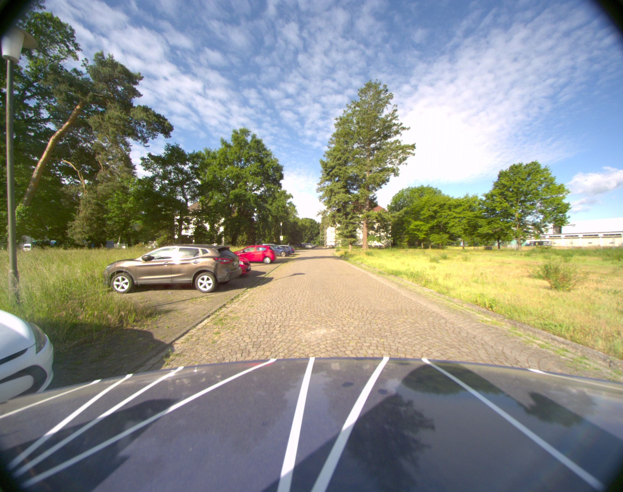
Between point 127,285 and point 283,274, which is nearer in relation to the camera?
point 127,285

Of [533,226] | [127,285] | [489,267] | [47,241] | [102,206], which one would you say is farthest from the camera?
[47,241]

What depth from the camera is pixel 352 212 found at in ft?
129

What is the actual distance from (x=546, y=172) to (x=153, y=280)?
4016 centimetres

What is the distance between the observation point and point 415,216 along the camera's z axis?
1879 inches

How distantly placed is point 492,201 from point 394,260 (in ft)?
77.1

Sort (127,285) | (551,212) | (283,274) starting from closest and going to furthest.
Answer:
(127,285)
(283,274)
(551,212)

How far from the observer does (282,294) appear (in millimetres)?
7193

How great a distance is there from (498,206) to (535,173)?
16.7 ft

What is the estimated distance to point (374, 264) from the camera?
15.0m

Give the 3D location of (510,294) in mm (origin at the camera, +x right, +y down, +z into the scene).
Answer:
(6011, 1396, 6636)

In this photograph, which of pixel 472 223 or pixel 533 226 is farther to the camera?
pixel 472 223

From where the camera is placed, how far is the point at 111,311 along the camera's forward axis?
4400mm

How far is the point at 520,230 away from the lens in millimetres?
27335

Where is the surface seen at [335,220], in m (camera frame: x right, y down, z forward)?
(4.24, -5.18, 40.15)

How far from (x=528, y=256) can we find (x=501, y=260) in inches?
195

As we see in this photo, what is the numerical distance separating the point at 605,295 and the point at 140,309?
13250 millimetres

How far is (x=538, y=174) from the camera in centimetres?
2578

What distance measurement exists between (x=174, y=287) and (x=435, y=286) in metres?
8.71

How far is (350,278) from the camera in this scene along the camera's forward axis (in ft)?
34.3

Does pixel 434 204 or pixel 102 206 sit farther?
pixel 434 204

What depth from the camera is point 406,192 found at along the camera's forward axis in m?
63.5

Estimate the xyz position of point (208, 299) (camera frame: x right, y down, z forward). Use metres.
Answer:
(-3.30, 1.62, 6.90)
